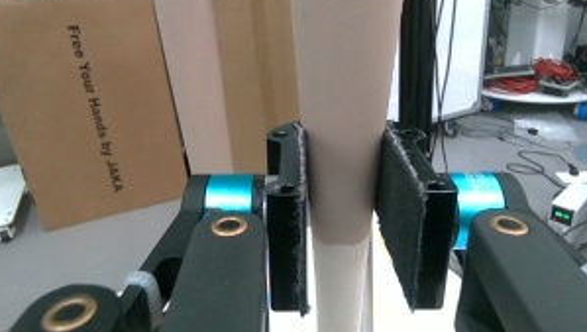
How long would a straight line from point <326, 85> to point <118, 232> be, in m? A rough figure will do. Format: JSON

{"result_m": 1.92}

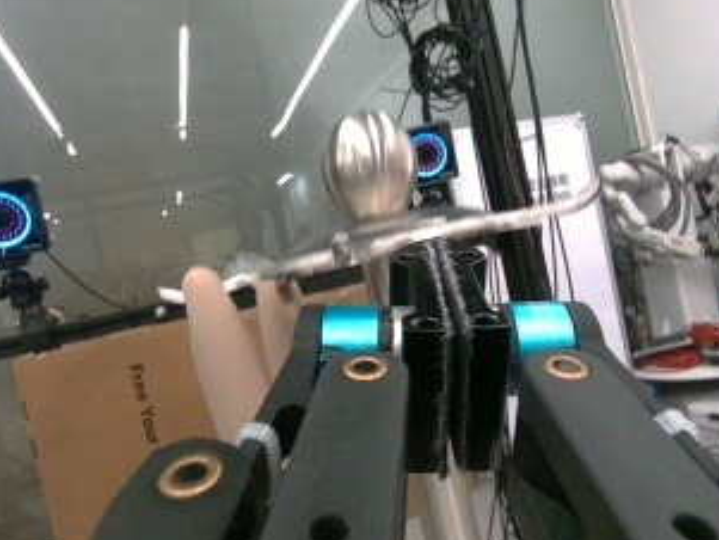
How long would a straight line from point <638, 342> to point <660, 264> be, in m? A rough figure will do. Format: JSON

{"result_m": 0.42}

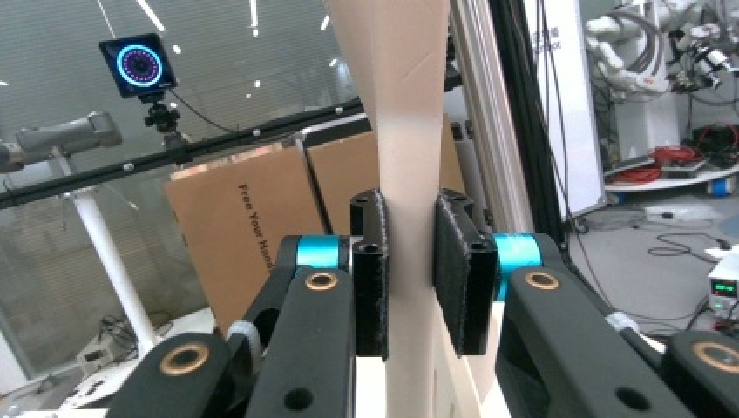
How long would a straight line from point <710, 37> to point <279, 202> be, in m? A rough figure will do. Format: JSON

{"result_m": 2.67}

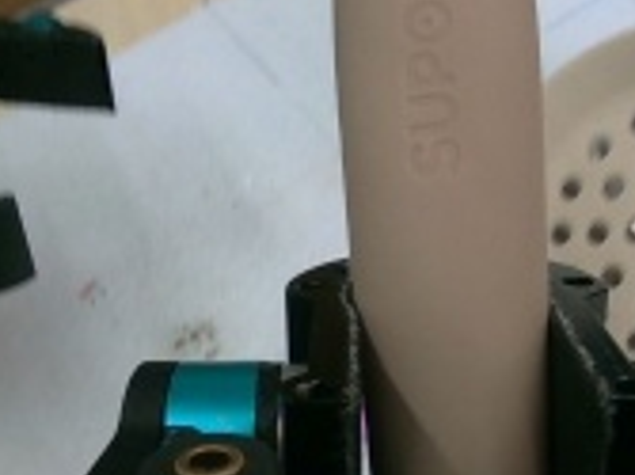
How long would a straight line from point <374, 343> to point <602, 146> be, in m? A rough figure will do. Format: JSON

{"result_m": 0.16}

